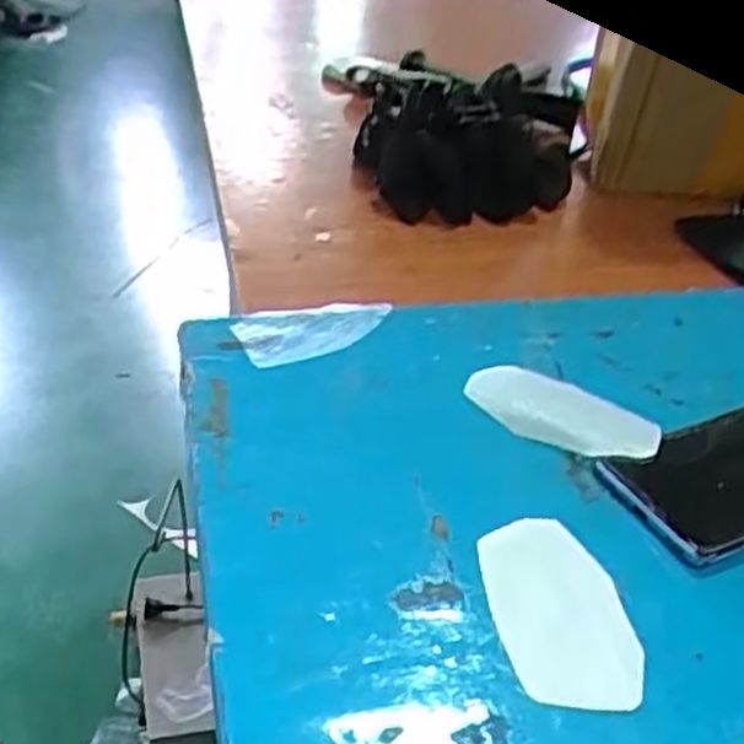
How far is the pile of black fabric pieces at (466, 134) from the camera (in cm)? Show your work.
Endpoints: (352, 155), (572, 155)
Actual size: about 16.3 cm
Size in the image = 572 - 352 = 220 px
Focal length: about 960 px
Distance from the camera = focal length * actual size / size in the image = 960 * 16.3 / 220 = 71.1 cm
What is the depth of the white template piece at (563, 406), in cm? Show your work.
Endpoints: (466, 383), (658, 450)
Actual size: about 10.3 cm
Size in the image = sqrt((658 - 466)^2 + (450 - 383)^2) = 203 px
Distance from the camera = focal length * actual size / size in the image = 960 * 10.3 / 203 = 48.7 cm
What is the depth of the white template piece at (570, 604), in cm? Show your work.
Endpoints: (523, 518), (612, 713)
Actual size: about 8.8 cm
Size in the image = sqrt((612 - 523)^2 + (713 - 518)^2) = 214 px
Distance from the camera = focal length * actual size / size in the image = 960 * 8.8 / 214 = 39.5 cm
